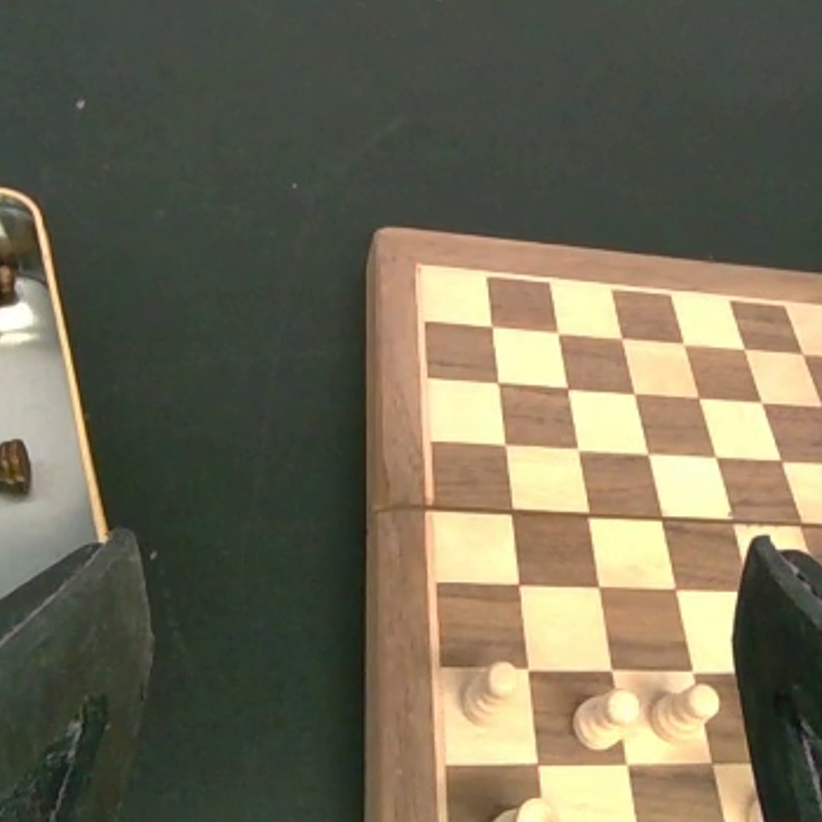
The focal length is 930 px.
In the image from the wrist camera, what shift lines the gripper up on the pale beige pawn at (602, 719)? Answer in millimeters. 49 right, then 179 down
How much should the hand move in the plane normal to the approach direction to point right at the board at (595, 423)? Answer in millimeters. 60 right, then 149 down
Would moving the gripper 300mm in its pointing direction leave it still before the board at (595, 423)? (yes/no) No
